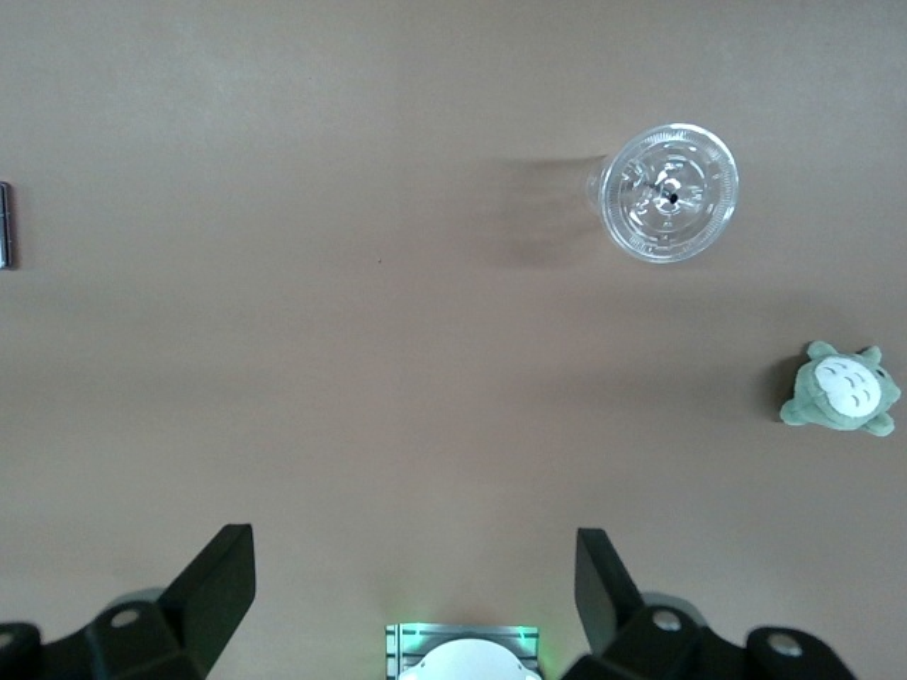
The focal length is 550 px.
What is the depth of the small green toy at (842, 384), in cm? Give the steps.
Real size ≈ 7.5 cm
Opposite edges: (837, 429), (847, 354)
Apparent size = √((847 - 837)² + (429 - 354)²) = 76 px
Depth = focal length × real size / apparent size = 550 × 7.5 / 76 = 54.3 cm
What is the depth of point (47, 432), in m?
0.613
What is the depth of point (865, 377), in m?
0.527
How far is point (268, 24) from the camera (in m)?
0.488
